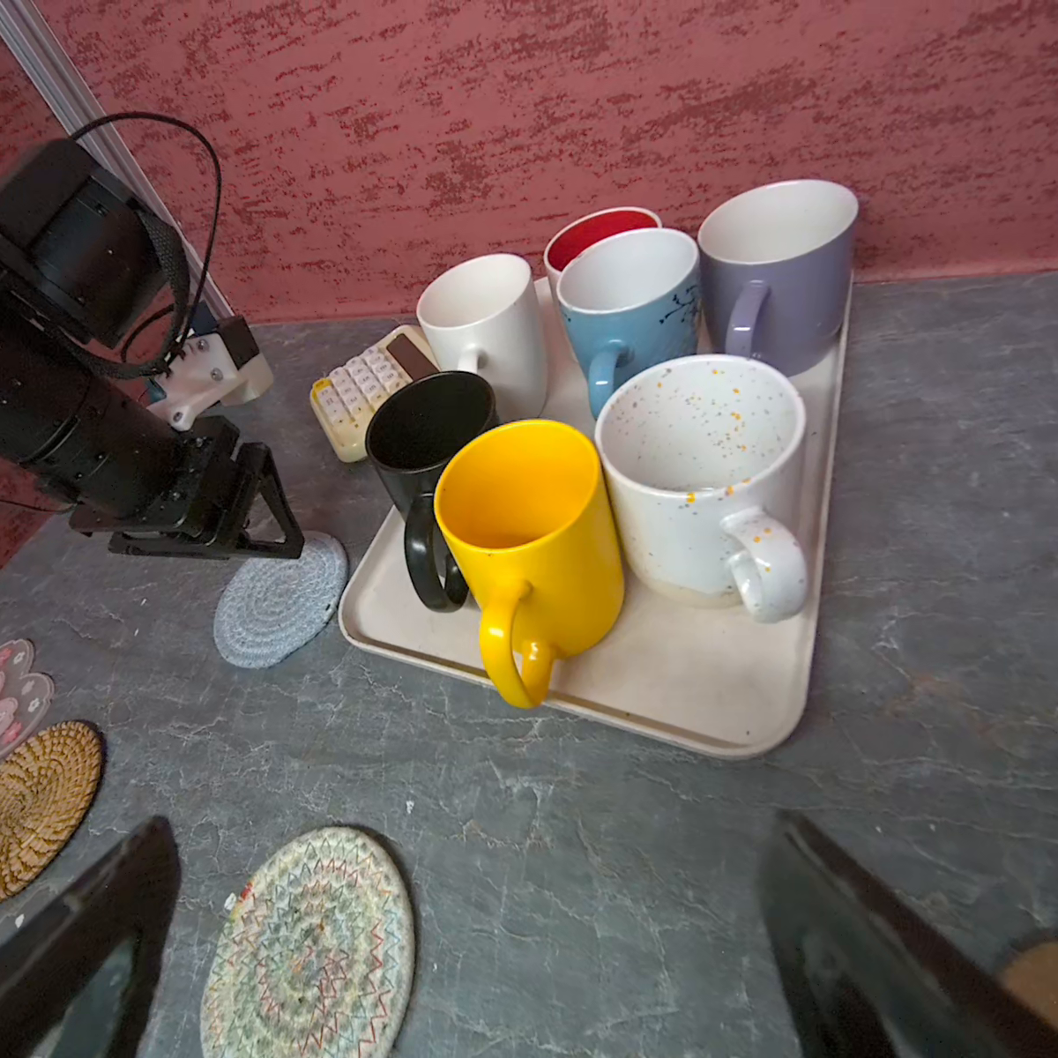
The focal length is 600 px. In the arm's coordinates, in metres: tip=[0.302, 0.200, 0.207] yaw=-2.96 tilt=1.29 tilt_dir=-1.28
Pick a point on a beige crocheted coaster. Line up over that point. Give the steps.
Beige crocheted coaster: at (309, 945)
Spot straight below the gripper: (638, 1033)
Error right in the picture: about -0.143 m
Error up in the picture: about 0.035 m
Picture right, in the arm's axes = (cos(yaw), sin(yaw)) = (cos(-2.96), sin(-2.96)) = (-0.984, -0.181)
Picture up, in the arm's axes = (-sin(yaw), cos(yaw)) = (0.181, -0.984)
Move = error right * picture right + error up * picture up = -0.143 * (-0.984, -0.181) + 0.035 * (0.181, -0.984) = (0.147, -0.009) m
New position = tip + move = (0.302, 0.200) + (0.147, -0.009) = (0.449, 0.191) m
Distance to move = sqrt(0.147^2 + (-0.009)^2) = 0.147 m
Lined up already (within 0.02 m)? 0.147 >= 0.02, so no
